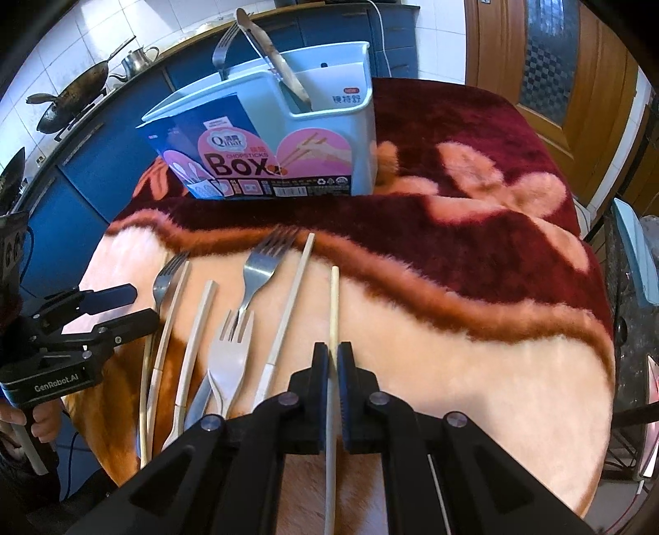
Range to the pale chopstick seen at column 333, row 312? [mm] 138 mm
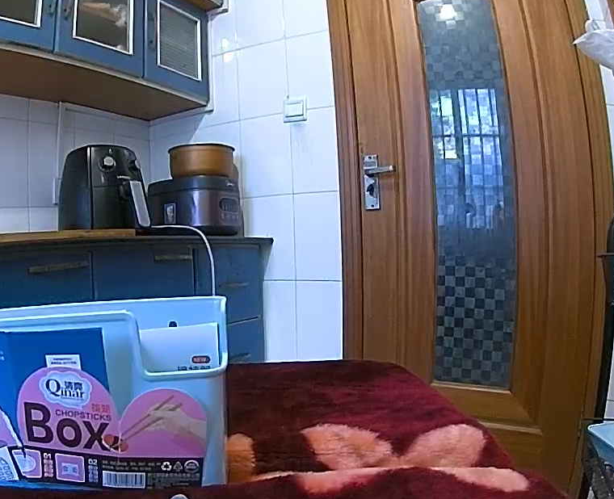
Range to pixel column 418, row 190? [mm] 1535 mm
